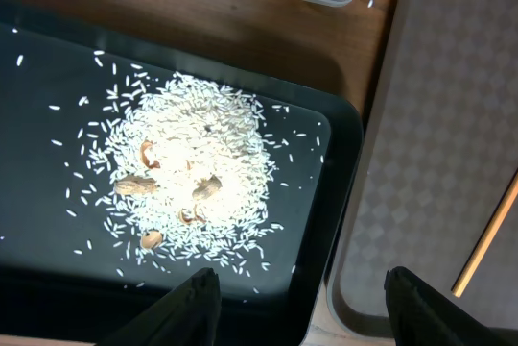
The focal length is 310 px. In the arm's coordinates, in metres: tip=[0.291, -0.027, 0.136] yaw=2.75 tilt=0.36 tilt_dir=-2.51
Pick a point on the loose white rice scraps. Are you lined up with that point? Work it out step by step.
Loose white rice scraps: pixel (192, 183)
Where the gripper would land: (263, 190)
Error right in the picture ≈ -0.049 m
Error up in the picture ≈ 0.008 m
Picture right, in the arm's axes = (cos(yaw), sin(yaw)) = (cos(2.75), sin(2.75)) = (-0.924, 0.382)
Picture up, in the arm's axes = (-sin(yaw), cos(yaw)) = (-0.382, -0.924)
Move = error right · picture right + error up · picture up = -0.049 · (-0.924, 0.382) + 0.008 · (-0.382, -0.924) = (0.042, -0.026) m
Target = tip + move = (0.291, -0.027) + (0.042, -0.026) = (0.333, -0.053) m
Distance to move = √(0.042² + (-0.026)²) = 0.049 m
Lined up (within 0.02 m)? 0.049 ≥ 0.02, so no
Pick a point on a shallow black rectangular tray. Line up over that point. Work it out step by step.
Shallow black rectangular tray: pixel (49, 279)
Where the gripper would land: (263, 190)
Error right in the picture ≈ -0.151 m
Error up in the picture ≈ -0.060 m
Picture right, in the arm's axes = (cos(yaw), sin(yaw)) = (cos(2.75), sin(2.75)) = (-0.924, 0.382)
Picture up, in the arm's axes = (-sin(yaw), cos(yaw)) = (-0.382, -0.924)
Move = error right · picture right + error up · picture up = -0.151 · (-0.924, 0.382) + (-0.060) · (-0.382, -0.924) = (0.162, -0.002) m
Target = tip + move = (0.291, -0.027) + (0.162, -0.002) = (0.453, -0.029) m
Distance to move = √(0.162² + (-0.002)²) = 0.162 m
Already lined up (within 0.02 m)? 0.162 ≥ 0.02, so no
